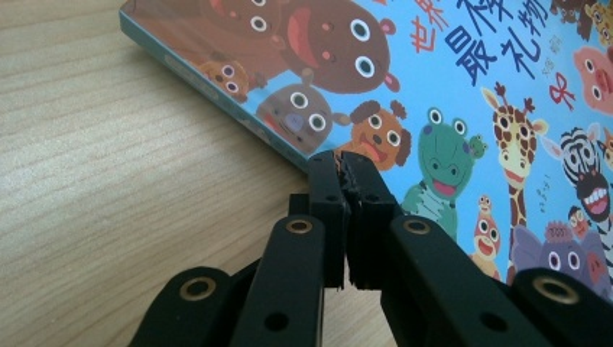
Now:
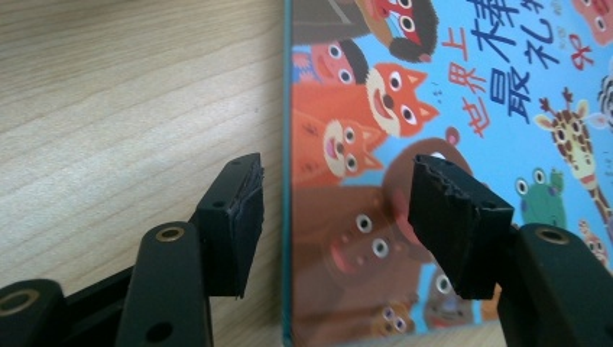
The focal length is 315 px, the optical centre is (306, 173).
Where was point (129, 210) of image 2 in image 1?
[105, 70]
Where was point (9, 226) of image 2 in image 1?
out of view
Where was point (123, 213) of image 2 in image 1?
[99, 72]
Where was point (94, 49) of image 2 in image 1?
out of view
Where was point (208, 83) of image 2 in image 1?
out of view
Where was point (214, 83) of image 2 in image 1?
out of view
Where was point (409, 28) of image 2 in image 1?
out of view
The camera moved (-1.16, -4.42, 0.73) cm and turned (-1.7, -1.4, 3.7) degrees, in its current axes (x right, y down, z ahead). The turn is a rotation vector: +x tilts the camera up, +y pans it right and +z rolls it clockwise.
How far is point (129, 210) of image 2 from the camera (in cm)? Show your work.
Same point in image 1: (105, 70)
Lens distortion: small
Without the rotation = (105, 70) rotated by (1.7, 1.4, -3.7) degrees = (107, 74)
Disparity in y = 74 - 210 = -136 px
Pixels from centre = 74 - 173 = -99 px
Depth = (focal length × move down - pixels from centre × move ahead) / disparity = (315 × (-4.42) - (-99) × 0.73) / (-136) = (-1392.3 - (-72.27)) / (-136) = -1320.03 / (-136) = 9.7 cm
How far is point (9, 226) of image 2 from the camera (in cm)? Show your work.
Same point in image 1: out of view, so can't triangulate
Depth ≈ 8.5 cm
